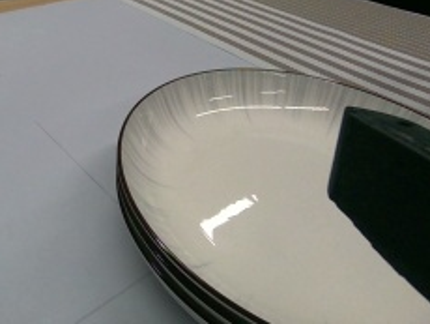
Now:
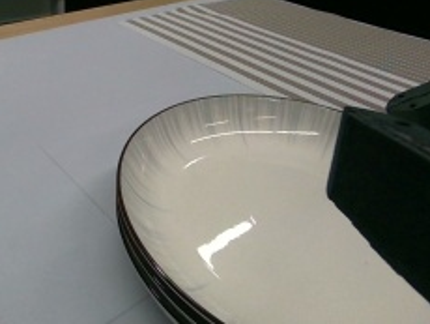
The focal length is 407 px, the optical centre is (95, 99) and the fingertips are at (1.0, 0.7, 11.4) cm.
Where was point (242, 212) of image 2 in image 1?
[245, 188]
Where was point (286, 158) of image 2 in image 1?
[292, 133]
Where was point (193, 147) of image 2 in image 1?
[195, 121]
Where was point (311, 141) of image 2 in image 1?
[317, 116]
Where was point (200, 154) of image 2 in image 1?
[203, 129]
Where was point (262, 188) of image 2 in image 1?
[266, 163]
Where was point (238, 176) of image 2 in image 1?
[241, 152]
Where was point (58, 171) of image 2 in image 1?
[56, 147]
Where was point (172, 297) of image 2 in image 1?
[176, 274]
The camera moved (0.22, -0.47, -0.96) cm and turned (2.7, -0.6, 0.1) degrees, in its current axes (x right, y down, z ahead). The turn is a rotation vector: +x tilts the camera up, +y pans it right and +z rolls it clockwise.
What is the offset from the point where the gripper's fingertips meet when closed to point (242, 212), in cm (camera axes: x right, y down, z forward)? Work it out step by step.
Match in image 1: (245, 188)
Lens distortion: small
Without the rotation = (245, 188) rotated by (-2.7, 0.6, -0.1) degrees = (252, 208)
Shift in x = 252 - 242 = 10 px
Pixels from centre = 252 - 95 = 157 px
Depth = (focal length × move right - pixels from centre × move ahead) / shift = (407 × 0.22 - 157 × (-0.96)) / 10 = (89.54 - (-150.72)) / 10 = 240.26 / 10 = 24.0 cm
Right of the camera = (x - centre x) × depth / focal length = (242 - 95) × 24.0 / 407 = 8.7 cm
Down from the camera = (y - centre y) × depth / focal length = (212 - 99) × 24.0 / 407 = 6.7 cm
From the fingertips = (right, down, depth) - fingertips = (8.7, 6.7, 24.0) - (1.0, 0.7, 11.4) = (7.7, 6.0, 12.6) cm
Between the fingers? no
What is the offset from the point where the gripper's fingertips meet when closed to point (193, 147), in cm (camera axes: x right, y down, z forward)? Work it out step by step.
Match in image 1: (195, 121)
Lens distortion: small
Without the rotation = (195, 121) rotated by (-2.7, 0.6, -0.1) degrees = (200, 140)
Shift in x = 200 - 193 = 7 px, too small to triangulate
Depth by eye ≈ 26.0 cm
Right of the camera = (x - centre x) × depth / focal length = (193 - 95) × 26.0 / 407 = 6.3 cm
Down from the camera = (y - centre y) × depth / focal length = (147 - 99) × 26.0 / 407 = 3.1 cm
From the fingertips = (right, down, depth) - fingertips = (6.3, 3.1, 26.0) - (1.0, 0.7, 11.4) = (5.3, 2.4, 14.6) cm
Between the fingers? no
